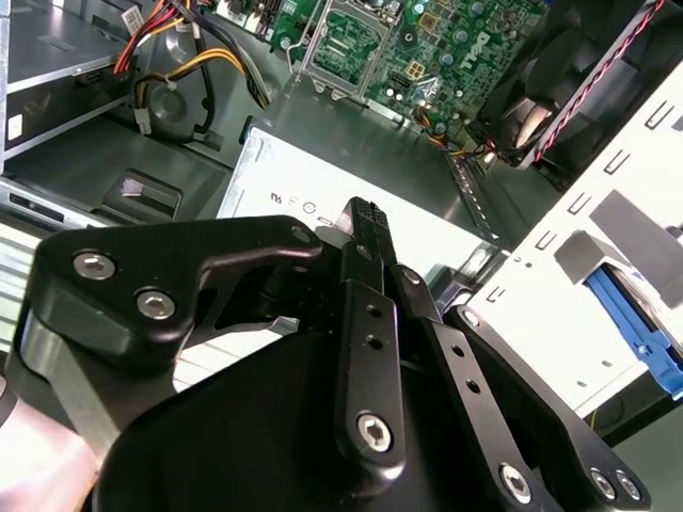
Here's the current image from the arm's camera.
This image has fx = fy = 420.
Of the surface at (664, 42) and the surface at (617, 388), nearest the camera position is the surface at (664, 42).
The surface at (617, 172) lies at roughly 18.0 cm from the camera.
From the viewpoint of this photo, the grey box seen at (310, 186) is 20.8 cm away.
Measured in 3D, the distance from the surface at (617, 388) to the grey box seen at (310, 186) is 49.4 cm.
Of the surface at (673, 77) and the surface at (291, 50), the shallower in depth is the surface at (673, 77).
